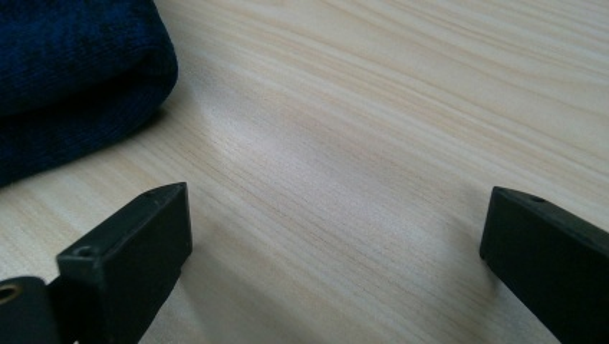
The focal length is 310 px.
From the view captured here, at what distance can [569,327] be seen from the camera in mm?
64

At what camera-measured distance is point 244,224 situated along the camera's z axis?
0.345 ft

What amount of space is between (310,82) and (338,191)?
51 millimetres

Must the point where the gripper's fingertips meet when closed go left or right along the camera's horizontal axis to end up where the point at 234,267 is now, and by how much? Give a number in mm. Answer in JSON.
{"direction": "left", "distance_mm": 31}

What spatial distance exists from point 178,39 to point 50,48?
5.7 cm

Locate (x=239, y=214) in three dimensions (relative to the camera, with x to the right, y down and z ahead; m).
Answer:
(-0.022, 0.015, 0.107)

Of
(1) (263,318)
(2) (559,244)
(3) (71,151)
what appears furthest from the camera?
(3) (71,151)

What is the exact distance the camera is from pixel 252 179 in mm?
113

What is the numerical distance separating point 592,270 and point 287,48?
128mm

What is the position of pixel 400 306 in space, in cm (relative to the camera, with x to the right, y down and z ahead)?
(2.9, 4.1, 9.4)

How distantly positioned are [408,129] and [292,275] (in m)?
0.07

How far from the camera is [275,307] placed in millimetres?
94

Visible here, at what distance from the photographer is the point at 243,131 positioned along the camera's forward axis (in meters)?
0.12

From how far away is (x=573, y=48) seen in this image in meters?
0.14

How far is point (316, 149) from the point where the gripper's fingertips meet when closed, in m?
0.02

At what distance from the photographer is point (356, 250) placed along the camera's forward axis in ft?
0.33

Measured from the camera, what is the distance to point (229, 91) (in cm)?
13.1

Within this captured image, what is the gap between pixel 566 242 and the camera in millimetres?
63

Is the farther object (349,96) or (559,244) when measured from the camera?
(349,96)

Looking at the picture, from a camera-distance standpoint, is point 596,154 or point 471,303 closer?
point 471,303

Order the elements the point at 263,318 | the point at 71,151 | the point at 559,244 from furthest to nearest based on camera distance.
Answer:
the point at 71,151
the point at 263,318
the point at 559,244

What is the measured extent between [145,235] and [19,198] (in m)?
0.08

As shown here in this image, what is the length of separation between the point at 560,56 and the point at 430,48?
0.192ft

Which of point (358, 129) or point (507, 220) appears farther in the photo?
point (358, 129)

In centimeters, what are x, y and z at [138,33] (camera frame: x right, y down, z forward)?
(-5.4, -4.5, 10.2)

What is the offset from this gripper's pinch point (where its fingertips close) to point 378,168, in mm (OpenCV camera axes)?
(19, -8, 2)

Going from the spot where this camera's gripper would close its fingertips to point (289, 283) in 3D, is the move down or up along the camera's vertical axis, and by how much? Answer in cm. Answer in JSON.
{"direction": "down", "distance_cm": 2.8}
